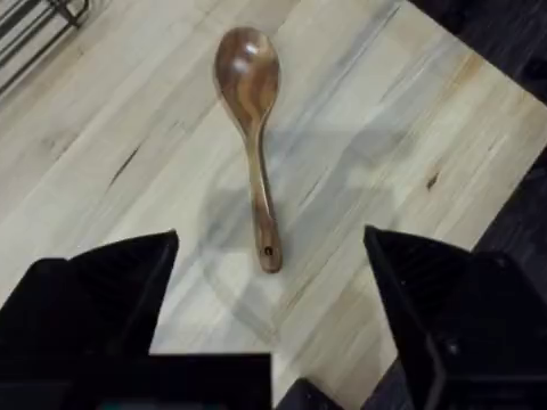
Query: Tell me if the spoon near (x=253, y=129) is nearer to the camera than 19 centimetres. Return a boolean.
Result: False
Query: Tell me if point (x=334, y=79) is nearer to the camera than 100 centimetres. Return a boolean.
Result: True
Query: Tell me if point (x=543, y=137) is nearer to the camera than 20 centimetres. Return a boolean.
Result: False
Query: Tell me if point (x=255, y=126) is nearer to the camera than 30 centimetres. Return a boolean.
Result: False
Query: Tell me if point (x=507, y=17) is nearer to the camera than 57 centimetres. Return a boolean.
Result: False
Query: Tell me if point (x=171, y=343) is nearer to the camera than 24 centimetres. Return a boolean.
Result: False
